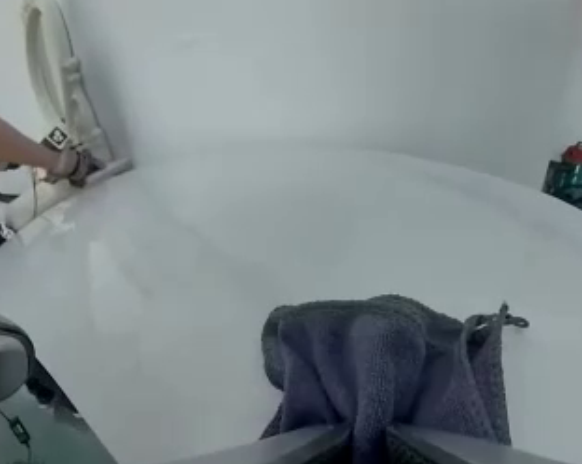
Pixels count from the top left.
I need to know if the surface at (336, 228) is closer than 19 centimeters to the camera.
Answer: Nope
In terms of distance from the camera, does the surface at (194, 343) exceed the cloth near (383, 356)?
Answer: Yep
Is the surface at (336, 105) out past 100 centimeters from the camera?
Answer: Nope
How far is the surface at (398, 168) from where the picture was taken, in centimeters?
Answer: It's roughly 38.2 centimeters from the lens.
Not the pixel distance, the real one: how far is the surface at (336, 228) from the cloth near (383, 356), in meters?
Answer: Roughly 0.181 meters in a straight line.
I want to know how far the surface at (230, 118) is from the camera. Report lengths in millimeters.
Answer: The surface at (230, 118) sits about 707 millimeters away.
